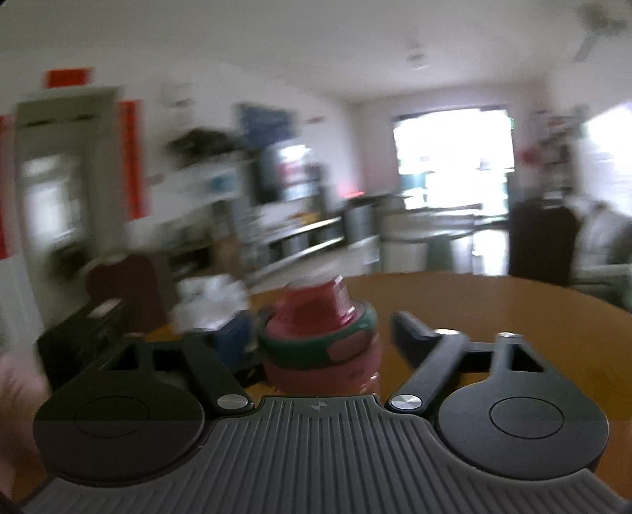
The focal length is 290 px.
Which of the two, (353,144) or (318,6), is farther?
(353,144)

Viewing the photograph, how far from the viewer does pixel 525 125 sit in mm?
3859

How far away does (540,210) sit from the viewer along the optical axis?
1.083 m

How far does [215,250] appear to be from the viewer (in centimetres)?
267.8

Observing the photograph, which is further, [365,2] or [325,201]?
[325,201]

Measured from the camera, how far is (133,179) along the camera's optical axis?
8.273ft

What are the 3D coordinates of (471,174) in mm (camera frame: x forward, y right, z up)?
(4781, 2722, 1446)

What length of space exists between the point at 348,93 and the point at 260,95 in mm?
2034

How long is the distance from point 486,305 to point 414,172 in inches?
210.26

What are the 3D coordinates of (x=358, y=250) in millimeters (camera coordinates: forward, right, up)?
(4598, 552, 52)

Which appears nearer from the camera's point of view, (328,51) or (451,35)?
(451,35)

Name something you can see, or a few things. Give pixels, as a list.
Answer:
- cap (316,316)

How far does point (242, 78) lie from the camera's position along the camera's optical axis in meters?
3.513

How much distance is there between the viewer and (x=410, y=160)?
211.40 inches

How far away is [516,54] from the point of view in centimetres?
271.4

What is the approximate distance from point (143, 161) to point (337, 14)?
2581mm

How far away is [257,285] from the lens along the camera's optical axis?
333.5 centimetres

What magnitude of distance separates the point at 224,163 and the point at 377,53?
257.3 centimetres
